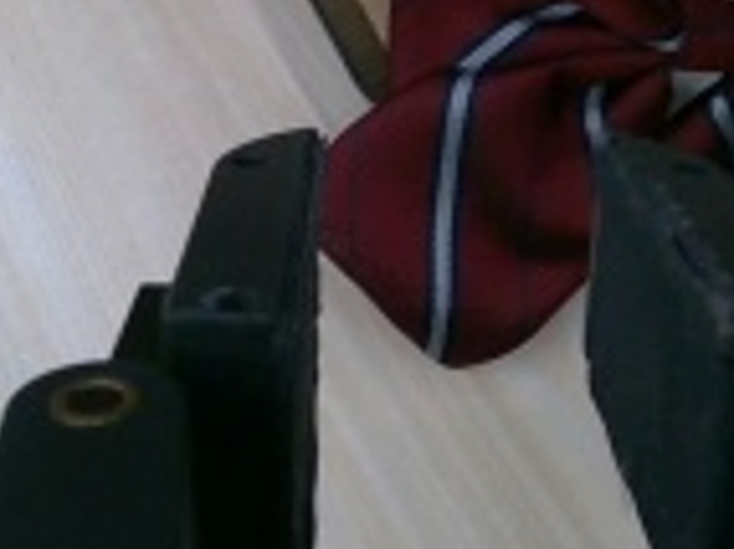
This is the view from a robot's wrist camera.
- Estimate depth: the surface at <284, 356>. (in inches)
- 2.9 inches.
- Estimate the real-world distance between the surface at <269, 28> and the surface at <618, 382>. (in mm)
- 200 millimeters.
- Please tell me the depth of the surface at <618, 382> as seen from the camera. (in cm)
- 9.3 centimeters.
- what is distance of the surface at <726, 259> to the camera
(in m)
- 0.077 meters.
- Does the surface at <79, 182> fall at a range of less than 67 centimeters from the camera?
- Yes.
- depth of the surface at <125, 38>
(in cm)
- 27.7 centimeters.
